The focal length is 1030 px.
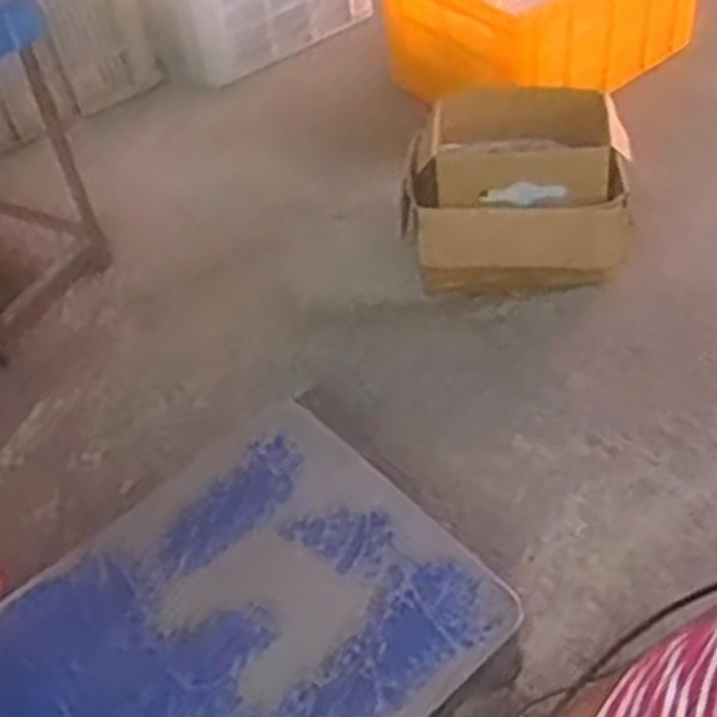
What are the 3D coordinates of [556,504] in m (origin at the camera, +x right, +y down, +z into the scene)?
(0.237, 0.174, 1.233)

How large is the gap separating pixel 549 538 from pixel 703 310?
40.9 centimetres

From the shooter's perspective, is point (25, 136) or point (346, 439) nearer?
point (346, 439)

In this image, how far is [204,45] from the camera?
1884 millimetres

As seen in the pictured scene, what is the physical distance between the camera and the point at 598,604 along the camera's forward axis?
3.793 feet

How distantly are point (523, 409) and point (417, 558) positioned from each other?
31.7 centimetres

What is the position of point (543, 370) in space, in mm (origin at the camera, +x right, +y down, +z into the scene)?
(243, 15, 1340)

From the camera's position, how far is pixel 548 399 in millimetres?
1322

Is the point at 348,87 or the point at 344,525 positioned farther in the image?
the point at 348,87

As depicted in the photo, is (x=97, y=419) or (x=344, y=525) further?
(x=97, y=419)

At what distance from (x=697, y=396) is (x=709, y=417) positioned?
0.036 m

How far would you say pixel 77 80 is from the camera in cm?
187.3

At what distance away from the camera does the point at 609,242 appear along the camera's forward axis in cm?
134.1

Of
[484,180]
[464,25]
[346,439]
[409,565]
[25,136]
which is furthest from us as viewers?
[25,136]

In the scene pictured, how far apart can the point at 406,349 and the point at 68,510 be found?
485 mm

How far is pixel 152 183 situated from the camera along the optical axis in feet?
5.454

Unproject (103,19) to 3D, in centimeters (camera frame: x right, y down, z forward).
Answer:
(-46.0, -61.1, 183.7)

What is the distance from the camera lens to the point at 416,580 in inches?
41.97

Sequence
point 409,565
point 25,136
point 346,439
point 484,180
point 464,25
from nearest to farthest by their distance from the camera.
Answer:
point 409,565
point 346,439
point 484,180
point 464,25
point 25,136

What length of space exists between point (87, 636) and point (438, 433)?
0.474 meters

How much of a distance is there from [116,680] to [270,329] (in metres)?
0.540

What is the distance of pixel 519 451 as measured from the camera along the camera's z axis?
1297 mm

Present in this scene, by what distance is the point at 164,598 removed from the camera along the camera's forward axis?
1.105m
